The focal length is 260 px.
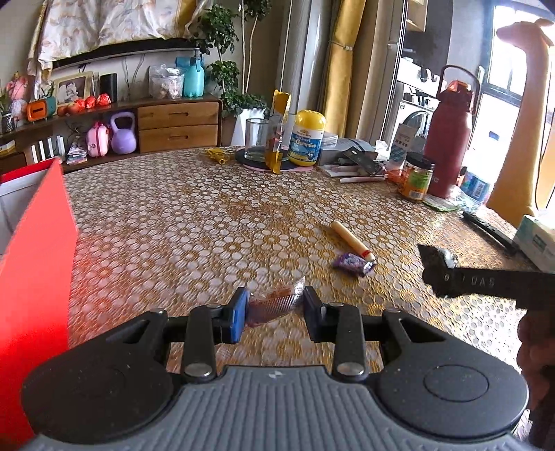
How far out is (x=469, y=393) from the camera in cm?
4.1

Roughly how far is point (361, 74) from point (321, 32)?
36.8 centimetres

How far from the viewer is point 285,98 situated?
40.4cm

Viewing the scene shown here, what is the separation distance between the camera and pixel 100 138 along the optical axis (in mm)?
1214

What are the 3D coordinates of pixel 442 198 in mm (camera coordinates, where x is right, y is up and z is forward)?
(369, 74, 485)

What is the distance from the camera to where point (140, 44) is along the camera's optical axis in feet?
3.77

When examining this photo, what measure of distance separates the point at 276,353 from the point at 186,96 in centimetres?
159.3

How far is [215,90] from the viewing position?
4.856 feet

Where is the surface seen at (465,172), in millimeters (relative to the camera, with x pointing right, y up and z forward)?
(417, 130, 448)

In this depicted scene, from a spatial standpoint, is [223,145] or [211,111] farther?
[223,145]

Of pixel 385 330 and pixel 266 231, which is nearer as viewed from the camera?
pixel 385 330

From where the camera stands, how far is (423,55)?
155.1cm

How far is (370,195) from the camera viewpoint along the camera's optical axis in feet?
1.47

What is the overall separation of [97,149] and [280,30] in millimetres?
1384

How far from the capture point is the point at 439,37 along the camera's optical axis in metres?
1.37

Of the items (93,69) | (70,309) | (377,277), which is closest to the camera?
(70,309)

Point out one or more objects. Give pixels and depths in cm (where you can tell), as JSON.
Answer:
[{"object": "red box", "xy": [35, 278]}, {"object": "small purple wrapped candy", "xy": [352, 264], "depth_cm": 26.8}, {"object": "glass", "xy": [257, 139]}, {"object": "cream sausage stick", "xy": [352, 241], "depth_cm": 30.4}, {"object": "patterned table", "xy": [208, 226], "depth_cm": 31.2}, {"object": "yellow pouch", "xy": [278, 132], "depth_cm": 44.0}]

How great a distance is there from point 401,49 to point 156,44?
1488mm
